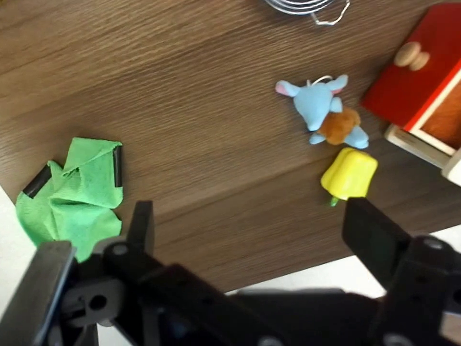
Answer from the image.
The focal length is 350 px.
Input: If the robot picked up the blue plush toy at x=316, y=102, which way would it have to carry it in the image to reach the black strip at x=31, y=189, down or up?
Output: down
Input: is the yellow toy pepper at x=347, y=176 narrow enough for a gripper opening of 5in? Reply YES or NO.
Output: YES
Input: Judging by the photo, is the cloth at x=66, y=214 more to the left or more to the right than the blue plush toy at x=316, y=102?
Output: left
Input: If the cloth at x=66, y=214 were picked up and set down at the yellow toy pepper at x=347, y=176, which way would it have moved across the image: left or right?
Output: right
Input: Getting the blue plush toy at x=316, y=102 to the black strip at x=31, y=189 means moving it which way on screen, right or left?
Output: left
Input: In the image, should the yellow toy pepper at x=347, y=176 move up or down to reach the blue plush toy at x=316, y=102?
Output: up
